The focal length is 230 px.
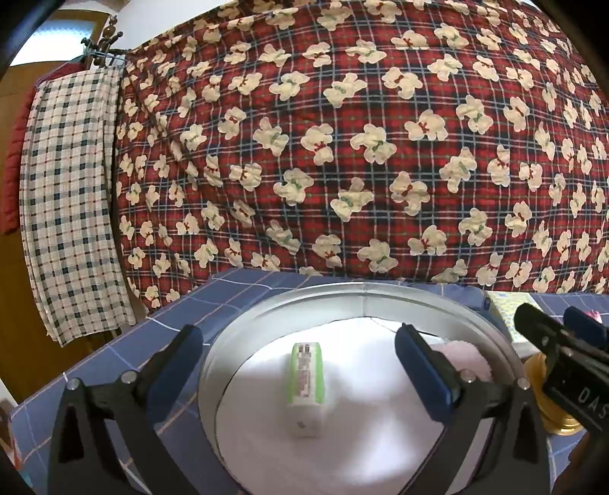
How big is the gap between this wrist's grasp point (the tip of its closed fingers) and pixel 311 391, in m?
0.056

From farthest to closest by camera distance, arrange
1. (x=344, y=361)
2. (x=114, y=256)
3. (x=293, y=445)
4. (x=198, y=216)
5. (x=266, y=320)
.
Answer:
(x=114, y=256), (x=198, y=216), (x=266, y=320), (x=344, y=361), (x=293, y=445)

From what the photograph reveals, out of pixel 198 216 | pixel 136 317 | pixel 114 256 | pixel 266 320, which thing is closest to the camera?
pixel 266 320

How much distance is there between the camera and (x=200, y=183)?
0.509m

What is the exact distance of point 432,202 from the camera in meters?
0.345

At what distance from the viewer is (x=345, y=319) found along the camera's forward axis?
11.89 inches

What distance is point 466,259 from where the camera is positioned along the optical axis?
0.360 meters

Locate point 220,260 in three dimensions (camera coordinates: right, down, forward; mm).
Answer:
(-203, -1, 585)

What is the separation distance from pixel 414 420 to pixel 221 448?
159 millimetres

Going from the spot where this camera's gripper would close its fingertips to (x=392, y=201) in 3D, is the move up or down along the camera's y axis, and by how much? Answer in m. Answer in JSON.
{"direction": "up", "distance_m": 0.136}

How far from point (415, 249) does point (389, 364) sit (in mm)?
243

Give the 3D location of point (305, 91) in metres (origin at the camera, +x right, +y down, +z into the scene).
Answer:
(0.013, -0.309, 0.345)

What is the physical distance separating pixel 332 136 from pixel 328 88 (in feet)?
0.317

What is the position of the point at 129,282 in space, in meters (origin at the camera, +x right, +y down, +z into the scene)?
(-0.585, 0.075, 0.653)

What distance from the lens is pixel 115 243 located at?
24.95 inches

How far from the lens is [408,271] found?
0.409m

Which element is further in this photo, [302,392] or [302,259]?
[302,259]

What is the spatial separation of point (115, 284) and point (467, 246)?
1.003 meters

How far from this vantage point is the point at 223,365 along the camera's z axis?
0.188m

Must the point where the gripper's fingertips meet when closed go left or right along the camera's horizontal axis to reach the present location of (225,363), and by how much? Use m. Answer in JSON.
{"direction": "left", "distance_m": 0.067}

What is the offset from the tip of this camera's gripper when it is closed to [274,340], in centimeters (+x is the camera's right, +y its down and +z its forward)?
(-2.9, 6.3, 14.1)

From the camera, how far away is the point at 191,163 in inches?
19.06

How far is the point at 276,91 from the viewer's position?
0.359 metres

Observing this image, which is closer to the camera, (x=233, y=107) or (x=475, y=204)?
(x=475, y=204)

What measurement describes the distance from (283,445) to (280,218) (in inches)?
15.32

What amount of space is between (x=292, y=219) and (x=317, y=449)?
384 mm

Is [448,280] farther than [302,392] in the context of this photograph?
Yes
